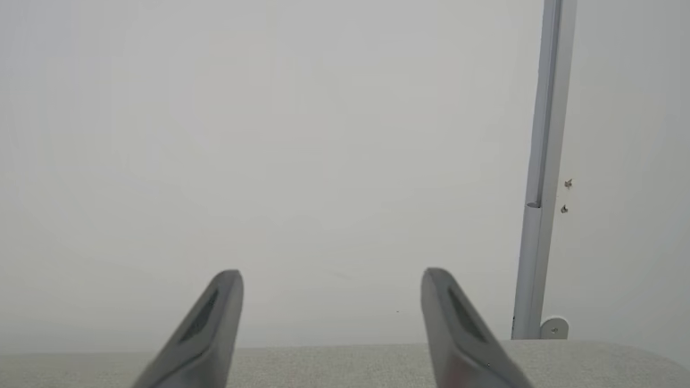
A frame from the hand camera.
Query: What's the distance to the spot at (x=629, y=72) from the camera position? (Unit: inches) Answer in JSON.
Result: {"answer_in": 25.4}
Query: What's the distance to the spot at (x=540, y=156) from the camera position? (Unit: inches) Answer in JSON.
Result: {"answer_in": 25.8}
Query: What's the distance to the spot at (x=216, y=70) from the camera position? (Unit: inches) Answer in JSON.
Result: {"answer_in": 21.8}
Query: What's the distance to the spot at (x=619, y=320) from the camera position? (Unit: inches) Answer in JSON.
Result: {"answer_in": 28.9}
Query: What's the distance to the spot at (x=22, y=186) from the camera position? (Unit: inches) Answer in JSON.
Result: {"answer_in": 22.4}
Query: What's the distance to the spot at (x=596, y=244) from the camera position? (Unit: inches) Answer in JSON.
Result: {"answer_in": 27.6}
